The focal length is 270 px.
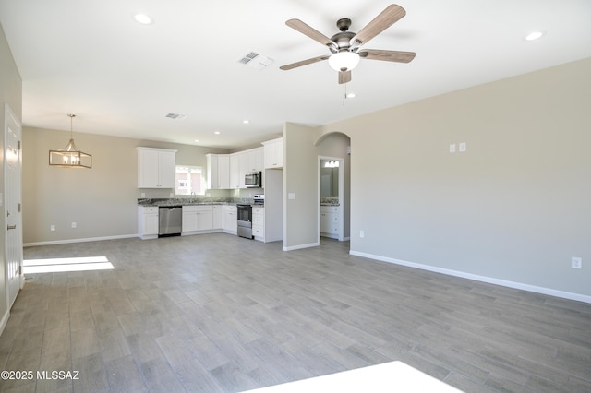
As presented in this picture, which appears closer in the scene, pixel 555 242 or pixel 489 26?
pixel 489 26

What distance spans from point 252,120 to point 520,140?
4432 mm

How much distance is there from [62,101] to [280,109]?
3.54 meters

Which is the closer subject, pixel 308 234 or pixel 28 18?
pixel 28 18

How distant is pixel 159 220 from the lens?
7.30 meters

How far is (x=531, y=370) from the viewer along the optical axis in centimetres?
189

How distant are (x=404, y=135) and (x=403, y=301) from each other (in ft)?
9.07

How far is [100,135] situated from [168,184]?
2.00 metres

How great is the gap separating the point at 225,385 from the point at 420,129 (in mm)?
4284

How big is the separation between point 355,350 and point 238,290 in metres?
1.76

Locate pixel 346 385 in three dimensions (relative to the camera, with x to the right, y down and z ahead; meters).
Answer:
(0.33, 1.21, 1.74)

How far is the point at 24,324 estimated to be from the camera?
8.30 ft

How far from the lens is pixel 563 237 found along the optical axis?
3.18 metres

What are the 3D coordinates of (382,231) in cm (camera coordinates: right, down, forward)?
(158, 63, 493)

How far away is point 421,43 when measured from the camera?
2.71 m

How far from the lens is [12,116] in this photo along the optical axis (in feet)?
9.54

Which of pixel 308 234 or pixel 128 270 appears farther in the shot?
pixel 308 234

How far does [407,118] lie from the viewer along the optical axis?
14.9 ft

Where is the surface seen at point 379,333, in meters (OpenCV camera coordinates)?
(0.74, 1.21, 2.39)

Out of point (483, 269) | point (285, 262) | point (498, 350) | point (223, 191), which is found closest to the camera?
point (498, 350)

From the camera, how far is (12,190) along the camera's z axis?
296cm

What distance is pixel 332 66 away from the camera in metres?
2.41

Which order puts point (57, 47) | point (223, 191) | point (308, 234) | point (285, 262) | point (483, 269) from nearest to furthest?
1. point (57, 47)
2. point (483, 269)
3. point (285, 262)
4. point (308, 234)
5. point (223, 191)
